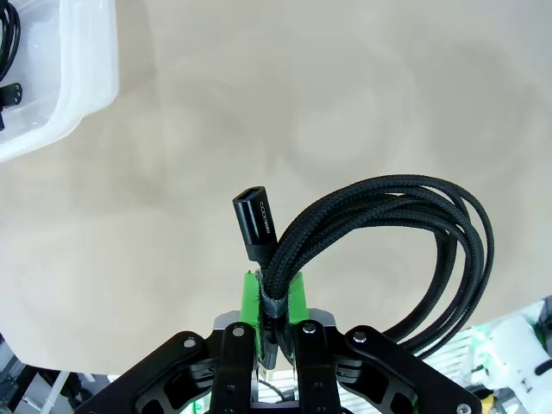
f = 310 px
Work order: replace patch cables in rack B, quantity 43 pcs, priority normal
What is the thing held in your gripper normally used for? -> It is a cable, normally used to connect electronic devices to each other.
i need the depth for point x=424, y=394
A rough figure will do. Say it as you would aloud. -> Seventy-two millimetres.
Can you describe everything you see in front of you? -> A black gripper with green fingertips is holding a coiled black braided cable with a connector at its end. Below it is a mostly empty beige surface, and a translucent white bin with some dark items inside sits at the upper left. Some equipment is partly visible past the table's edge at the bottom.
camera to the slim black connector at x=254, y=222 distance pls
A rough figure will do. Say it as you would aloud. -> One hundred thirty-two millimetres.
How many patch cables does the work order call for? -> The work order calls for 43 pieces.
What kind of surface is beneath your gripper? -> A plain beige tabletop.
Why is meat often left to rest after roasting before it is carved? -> Resting helps the meat hold on to its juices, so less runs out when it is cut.
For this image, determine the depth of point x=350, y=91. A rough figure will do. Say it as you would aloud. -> Two hundred sixty-five millimetres.
